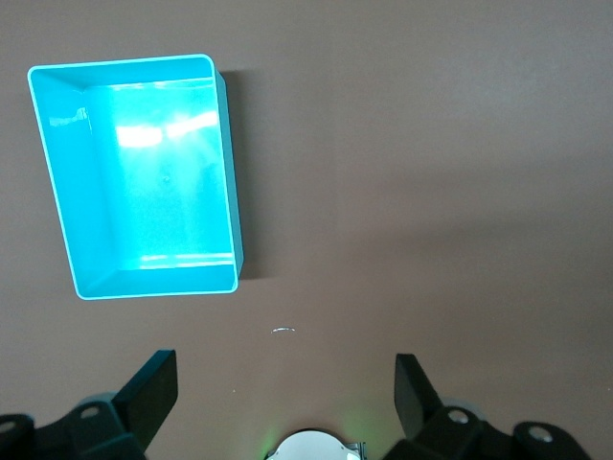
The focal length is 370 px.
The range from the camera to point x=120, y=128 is 0.583 m.
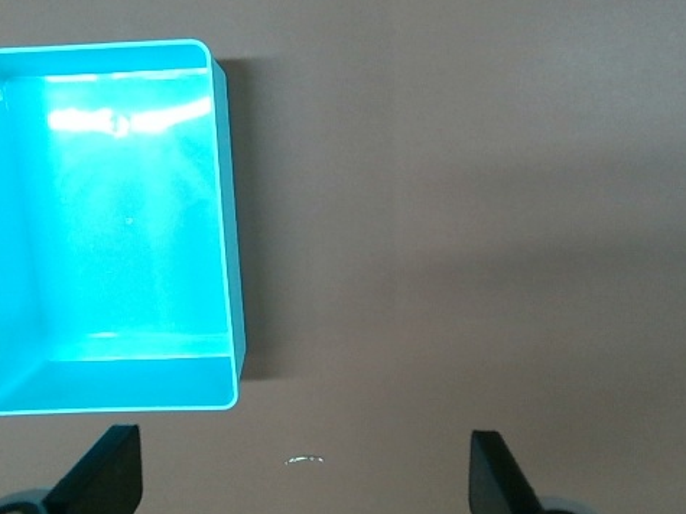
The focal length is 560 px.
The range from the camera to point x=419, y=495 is 0.646 m.
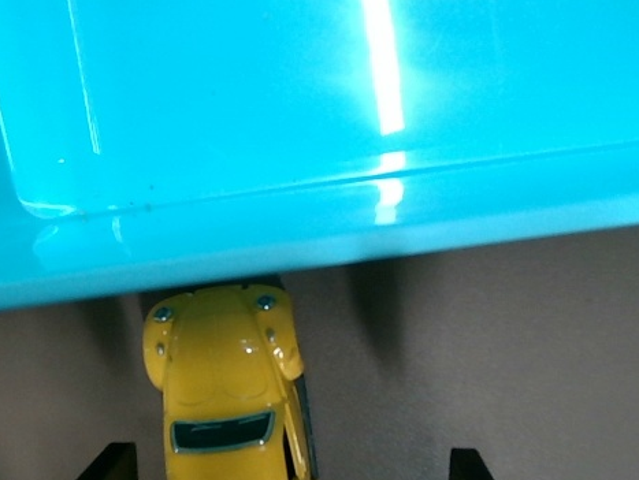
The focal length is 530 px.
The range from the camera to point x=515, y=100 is 0.170 m.
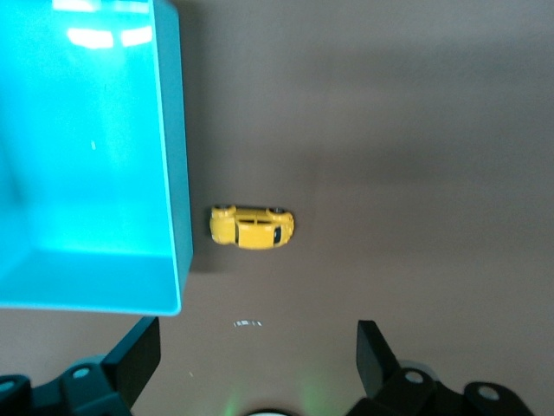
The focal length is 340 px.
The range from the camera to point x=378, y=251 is 0.458 m.
